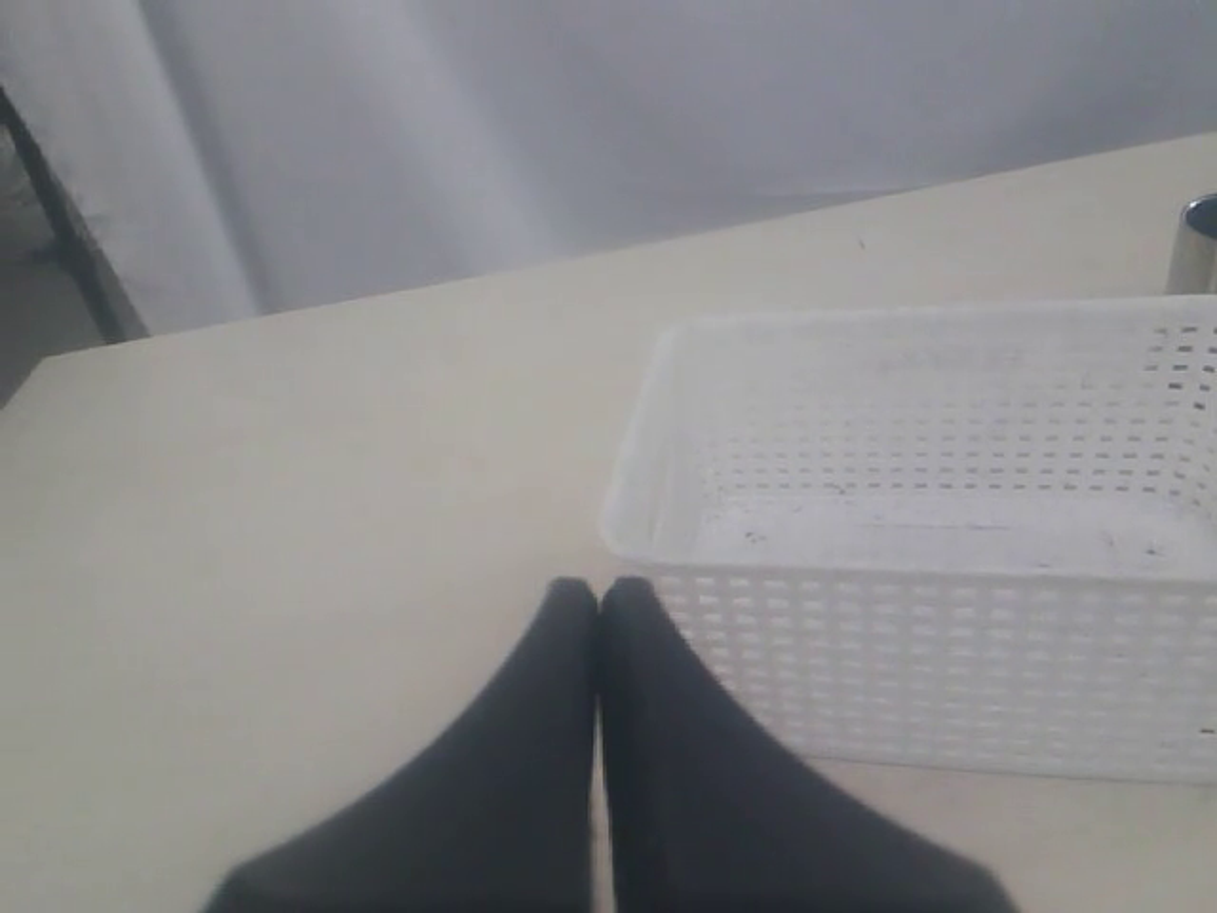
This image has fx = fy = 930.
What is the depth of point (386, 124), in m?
0.865
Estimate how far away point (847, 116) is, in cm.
91.7
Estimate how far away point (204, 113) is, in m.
0.845
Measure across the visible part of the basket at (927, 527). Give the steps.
Actual span ≈ 17.0 cm
Opposite edges: (908, 309), (908, 763)
Span in pixels = 763 − 309 = 454 px
